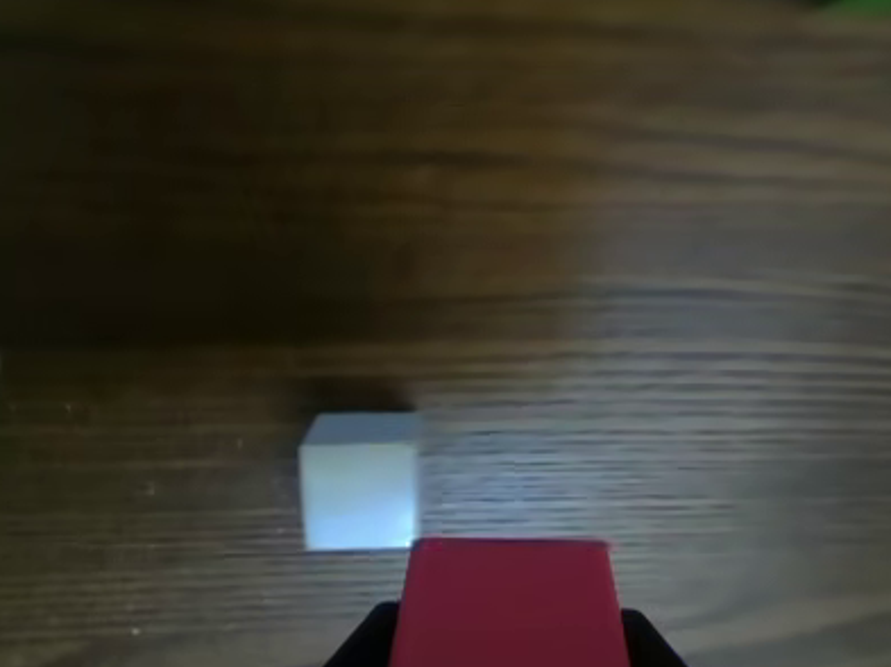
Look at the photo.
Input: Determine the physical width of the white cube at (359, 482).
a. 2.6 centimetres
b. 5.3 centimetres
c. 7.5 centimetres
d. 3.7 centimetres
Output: a
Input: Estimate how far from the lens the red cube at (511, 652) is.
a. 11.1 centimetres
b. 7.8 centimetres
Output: b
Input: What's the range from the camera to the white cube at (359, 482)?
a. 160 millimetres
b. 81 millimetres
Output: a
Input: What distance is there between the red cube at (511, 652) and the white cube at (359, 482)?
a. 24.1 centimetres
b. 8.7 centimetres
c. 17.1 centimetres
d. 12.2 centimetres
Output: b
